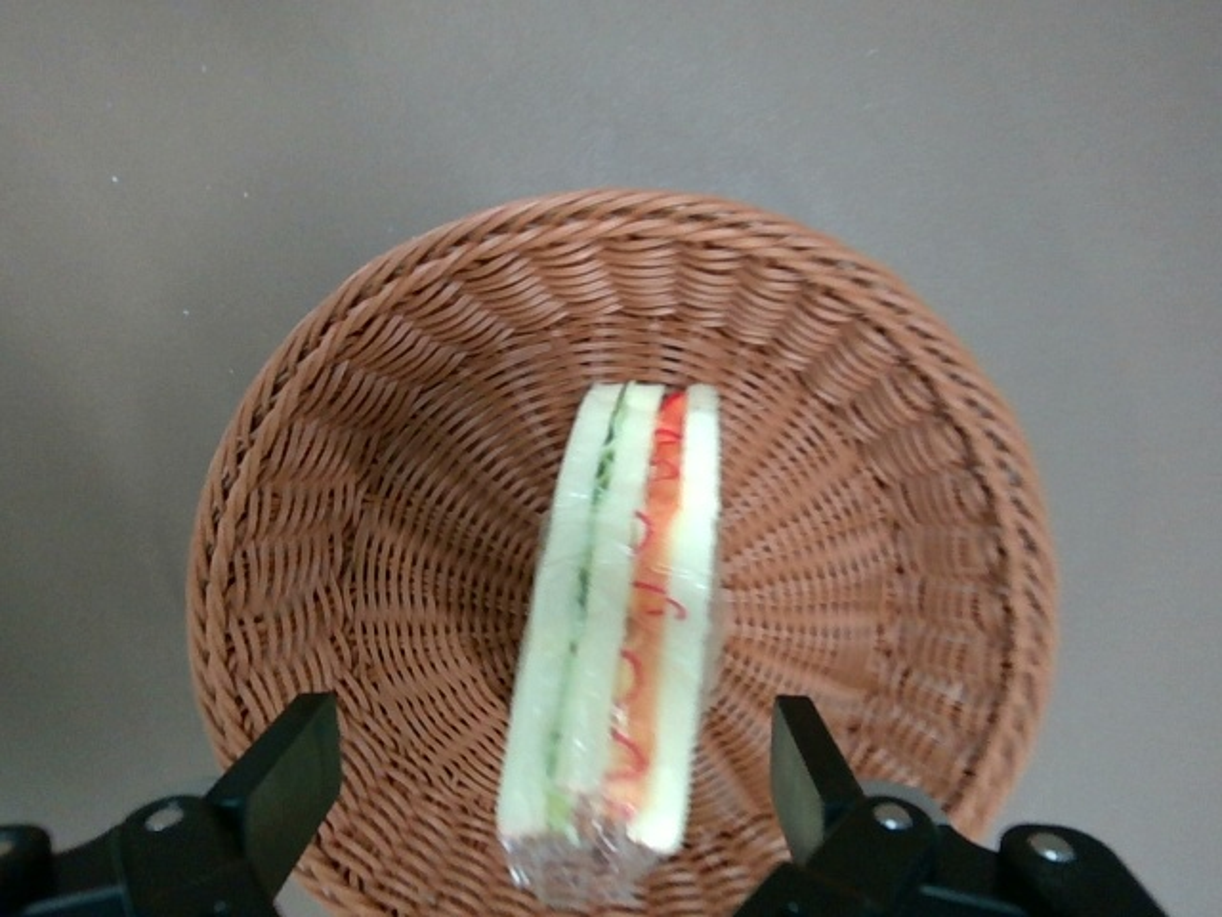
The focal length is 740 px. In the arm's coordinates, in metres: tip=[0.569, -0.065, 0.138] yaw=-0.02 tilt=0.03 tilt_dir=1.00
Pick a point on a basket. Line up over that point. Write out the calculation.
Basket: at (365, 478)
Spot straight below the gripper: (567, 649)
Offset right in the picture ≈ -0.082 m
Offset up in the picture ≈ 0.032 m
Picture right, in the arm's axes = (cos(yaw), sin(yaw)) = (cos(-0.02), sin(-0.02)) = (1.000, -0.020)
Picture up, in the arm's axes = (-sin(yaw), cos(yaw)) = (0.020, 1.000)
Move = offset right × picture right + offset up × picture up = -0.082 × (1.000, -0.020) + 0.032 × (0.020, 1.000) = (-0.081, 0.034) m
New position = tip + move = (0.569, -0.065) + (-0.081, 0.034) = (0.488, -0.031) m
Length of the move = √((-0.081)² + 0.034²) = 0.088 m
Lined up already (within 0.02 m)? 0.088 ≥ 0.02, so no
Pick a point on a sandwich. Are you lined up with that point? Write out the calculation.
Sandwich: at (621, 633)
Spot straight below the gripper: (567, 649)
Offset right in the picture ≈ 0.014 m
Offset up in the picture ≈ 0.002 m
Picture right, in the arm's axes = (cos(yaw), sin(yaw)) = (cos(-0.02), sin(-0.02)) = (1.000, -0.020)
Picture up, in the arm's axes = (-sin(yaw), cos(yaw)) = (0.020, 1.000)
Move = offset right × picture right + offset up × picture up = 0.014 × (1.000, -0.020) + 0.002 × (0.020, 1.000) = (0.014, 0.002) m
New position = tip + move = (0.569, -0.065) + (0.014, 0.002) = (0.583, -0.063) m
Length of the move = √(0.014² + 0.002²) = 0.014 m
Lined up (within 0.02 m)? 0.014 < 0.02, so yes
